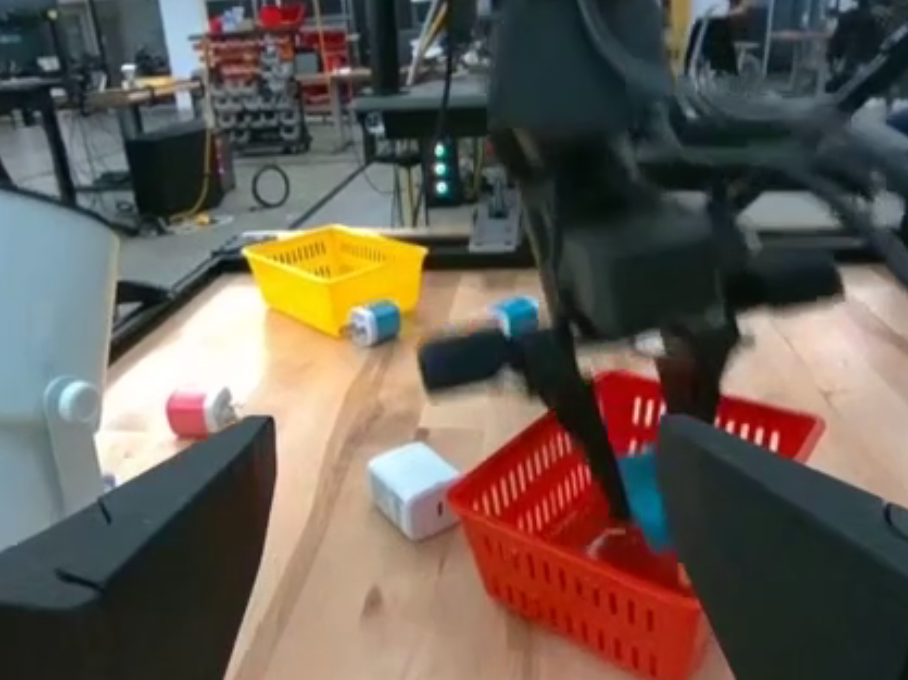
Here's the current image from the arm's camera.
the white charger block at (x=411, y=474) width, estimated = 43mm
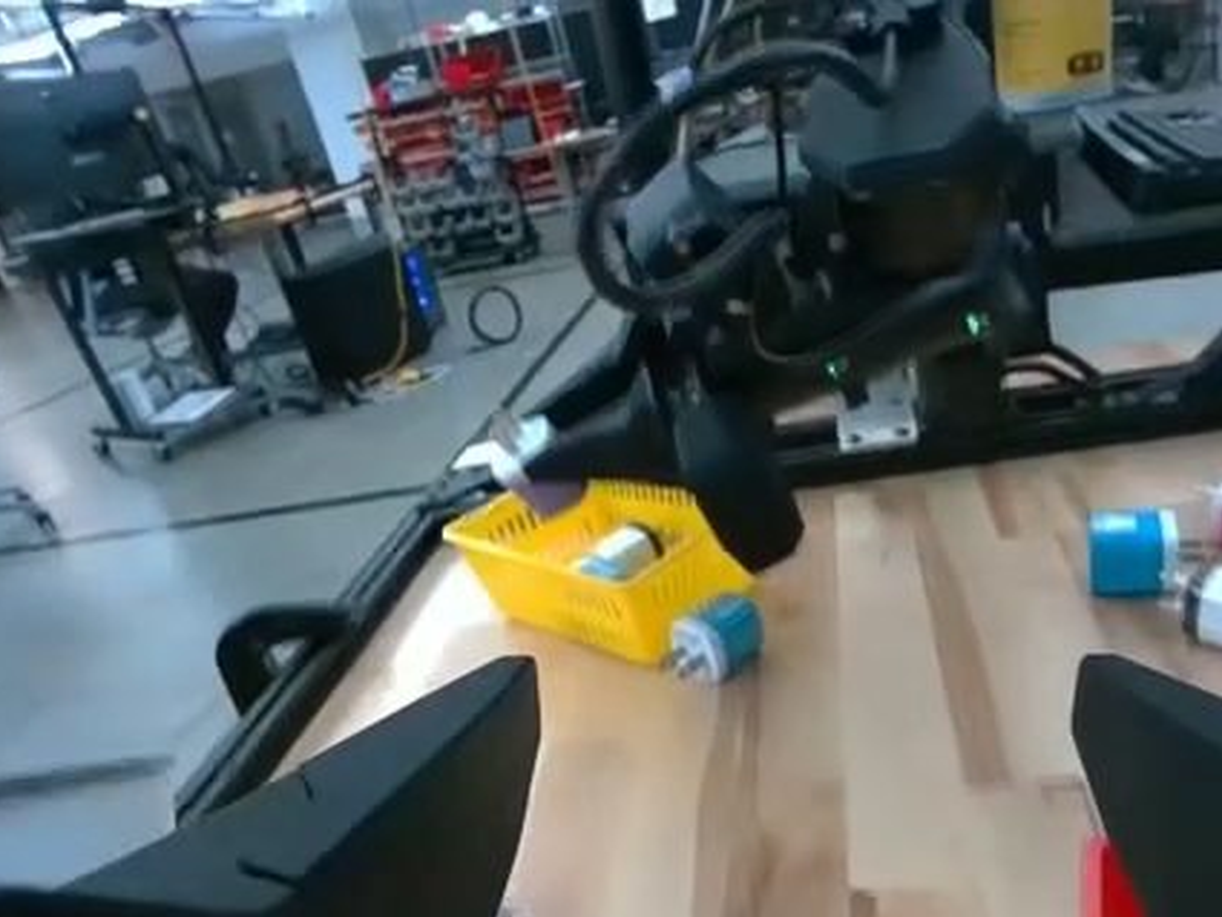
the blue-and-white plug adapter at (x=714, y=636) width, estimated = 33mm
